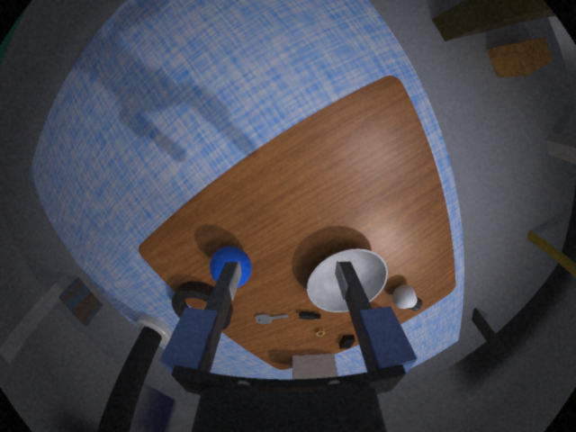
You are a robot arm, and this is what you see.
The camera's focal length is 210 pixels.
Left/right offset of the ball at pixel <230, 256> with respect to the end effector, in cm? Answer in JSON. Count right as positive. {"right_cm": -7.0}
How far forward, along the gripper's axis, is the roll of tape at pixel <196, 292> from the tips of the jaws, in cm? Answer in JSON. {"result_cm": 9.6}
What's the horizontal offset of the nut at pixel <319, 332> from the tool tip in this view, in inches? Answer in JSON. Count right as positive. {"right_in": 2.5}
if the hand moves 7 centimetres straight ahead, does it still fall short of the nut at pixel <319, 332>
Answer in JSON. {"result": true}
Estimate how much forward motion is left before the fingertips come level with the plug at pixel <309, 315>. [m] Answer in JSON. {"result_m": 0.113}
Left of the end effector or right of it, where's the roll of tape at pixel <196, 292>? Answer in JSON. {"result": "left"}
